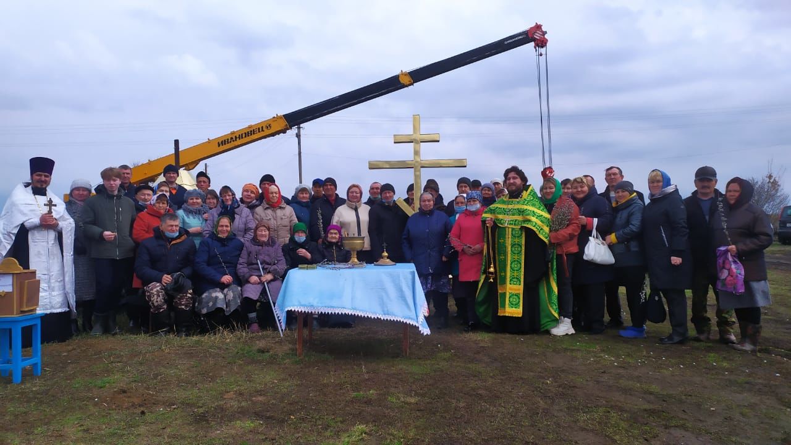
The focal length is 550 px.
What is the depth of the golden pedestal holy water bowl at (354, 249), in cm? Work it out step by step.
Opposite edges: (353, 236), (353, 265)
Real size ≈ 30.5 cm
Size in pixels = 265 - 236 = 29 px
Depth = focal length × real size / size in pixels = 550 × 30.5 / 29 = 578.4 cm
